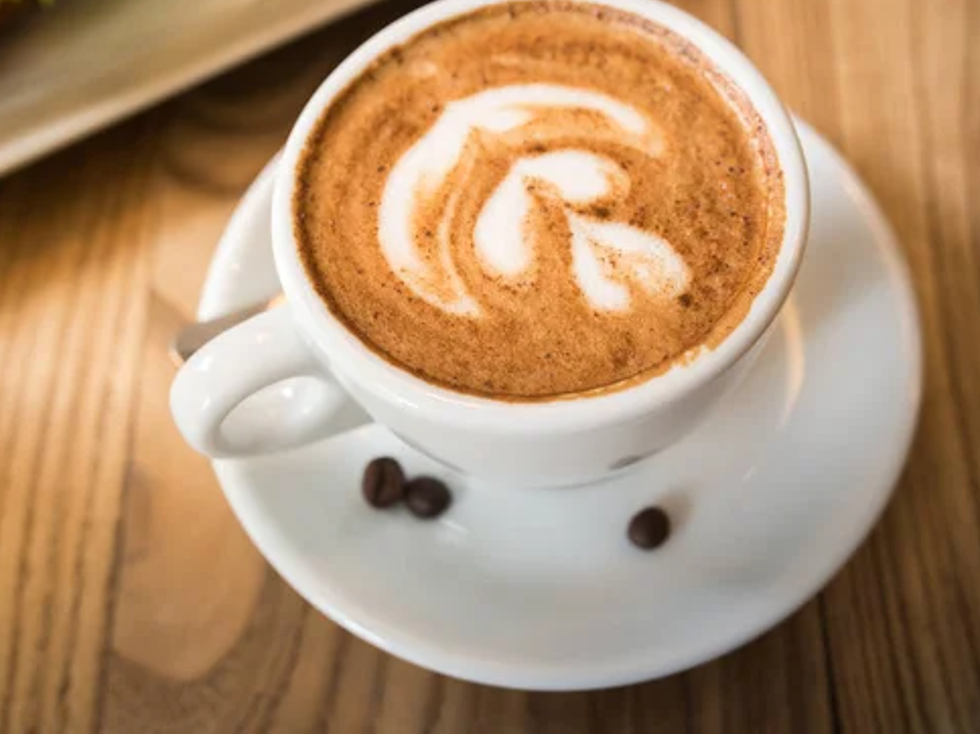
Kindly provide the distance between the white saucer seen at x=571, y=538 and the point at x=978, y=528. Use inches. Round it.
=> ~4 in
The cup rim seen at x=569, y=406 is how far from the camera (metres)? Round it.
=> ~0.27 m
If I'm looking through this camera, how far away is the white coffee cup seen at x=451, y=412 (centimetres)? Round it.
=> ~27 cm
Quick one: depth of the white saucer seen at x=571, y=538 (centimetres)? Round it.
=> ~31 cm
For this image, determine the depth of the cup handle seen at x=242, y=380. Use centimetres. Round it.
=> ~29 cm
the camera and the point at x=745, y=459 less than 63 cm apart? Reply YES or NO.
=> YES
